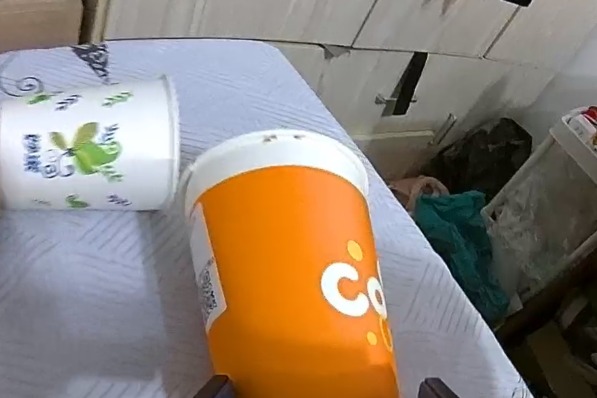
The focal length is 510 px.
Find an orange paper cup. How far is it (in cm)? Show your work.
Position in the image: (284, 253)
Edges: (206, 331), (385, 303)
Apparent size = sqrt((385 - 206)^2 + (331 - 303)^2) = 181 px
Real size: about 6.2 cm
Depth = focal length * real size / apparent size = 510 * 6.2 / 181 = 17.5 cm
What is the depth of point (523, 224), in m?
0.990
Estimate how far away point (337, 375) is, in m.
0.152
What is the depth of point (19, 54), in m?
0.270
